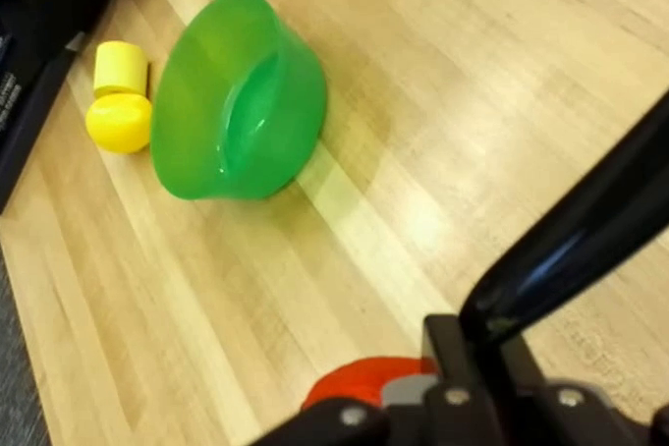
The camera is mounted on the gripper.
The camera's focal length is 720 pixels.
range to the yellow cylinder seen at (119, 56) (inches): 20.9
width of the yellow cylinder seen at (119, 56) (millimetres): 37
